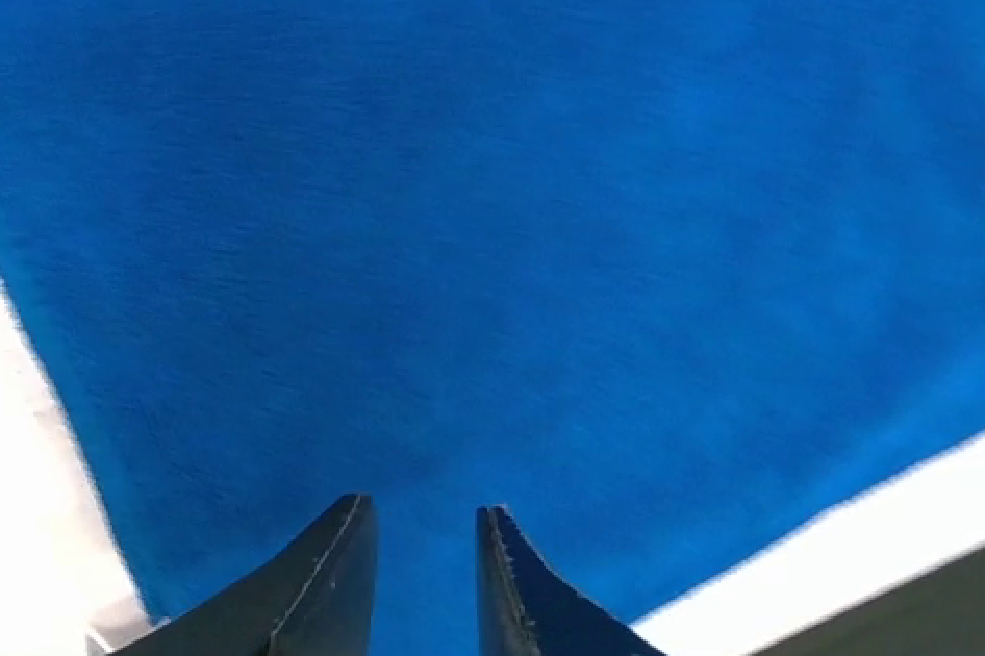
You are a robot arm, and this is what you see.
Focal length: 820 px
(1) Under 1.6 inches from my fingertips to the blue towel at <636, 230>? Reply YES or NO.
Solution: NO
